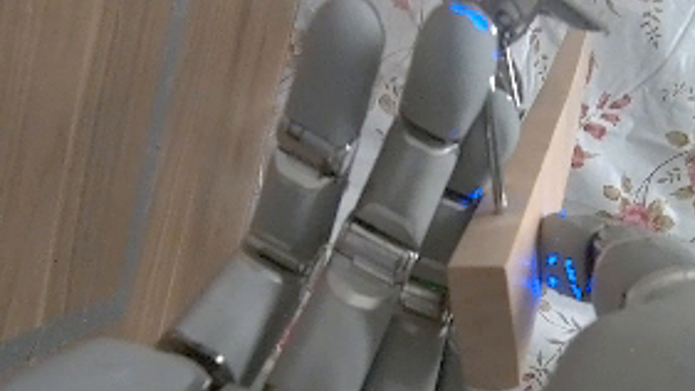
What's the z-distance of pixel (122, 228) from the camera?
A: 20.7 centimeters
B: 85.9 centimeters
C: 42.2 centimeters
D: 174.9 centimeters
C
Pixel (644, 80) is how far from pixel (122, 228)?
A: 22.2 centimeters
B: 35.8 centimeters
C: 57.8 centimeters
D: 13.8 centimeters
C
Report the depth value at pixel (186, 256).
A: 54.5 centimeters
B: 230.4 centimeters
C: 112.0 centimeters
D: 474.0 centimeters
A
